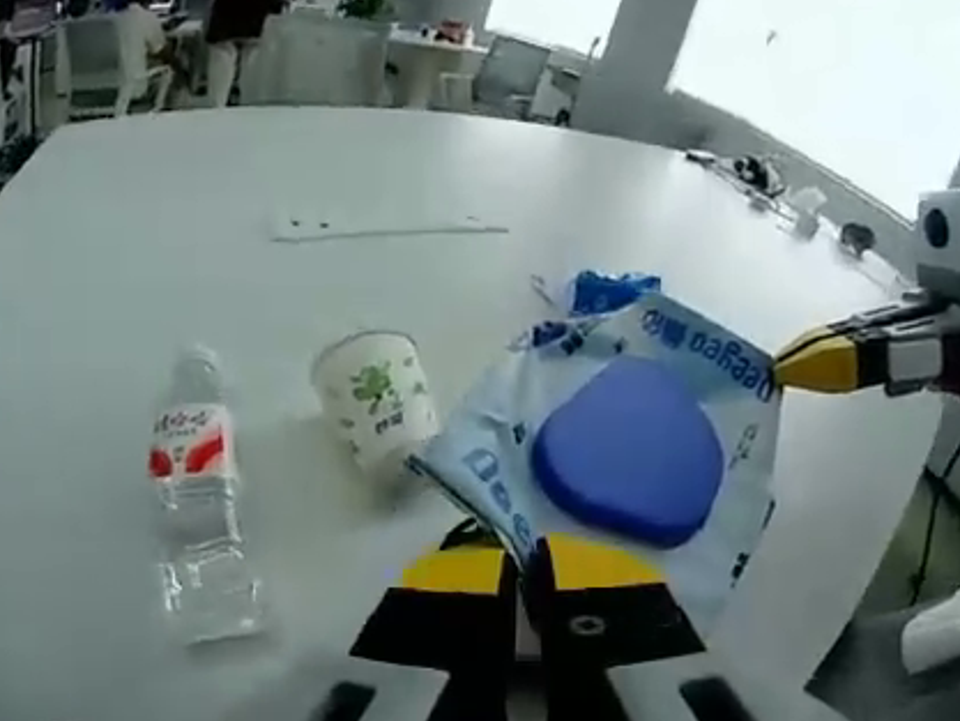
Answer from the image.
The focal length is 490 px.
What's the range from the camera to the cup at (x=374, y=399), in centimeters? 25.9 centimeters
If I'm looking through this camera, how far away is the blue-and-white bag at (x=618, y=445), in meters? 0.168 meters
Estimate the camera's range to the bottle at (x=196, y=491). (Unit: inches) 7.1 inches
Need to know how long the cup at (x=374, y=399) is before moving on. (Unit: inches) 3.7 inches
